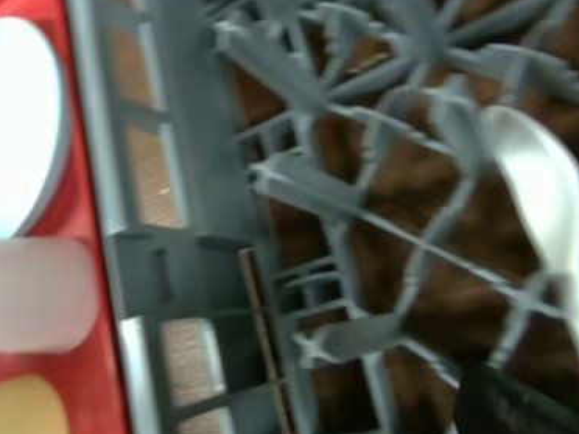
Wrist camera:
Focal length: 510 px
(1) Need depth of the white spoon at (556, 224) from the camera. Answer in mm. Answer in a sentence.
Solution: The white spoon at (556, 224) lies at roughly 168 millimetres from the camera.
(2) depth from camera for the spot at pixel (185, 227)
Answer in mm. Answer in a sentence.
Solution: The estimated depth of the spot at pixel (185, 227) from the camera is 198 millimetres.
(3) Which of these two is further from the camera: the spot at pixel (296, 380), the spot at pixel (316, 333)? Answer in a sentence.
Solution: Between the spot at pixel (296, 380) and the spot at pixel (316, 333), the object deeper in the scene is the spot at pixel (296, 380).
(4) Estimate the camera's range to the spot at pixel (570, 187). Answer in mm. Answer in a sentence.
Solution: The picture puts the spot at pixel (570, 187) at a depth of 157 millimetres.
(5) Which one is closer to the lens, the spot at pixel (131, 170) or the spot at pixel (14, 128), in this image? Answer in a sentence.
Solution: In the comparison between the spot at pixel (131, 170) and the spot at pixel (14, 128), the closer to the camera is the spot at pixel (131, 170).
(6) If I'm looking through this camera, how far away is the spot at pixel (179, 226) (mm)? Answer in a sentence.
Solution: Along the camera's viewing axis, the spot at pixel (179, 226) is 197 millimetres out.
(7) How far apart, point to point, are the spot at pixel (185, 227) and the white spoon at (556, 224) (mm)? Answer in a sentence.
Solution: A straight line from the spot at pixel (185, 227) to the white spoon at (556, 224) would be 126 millimetres long.
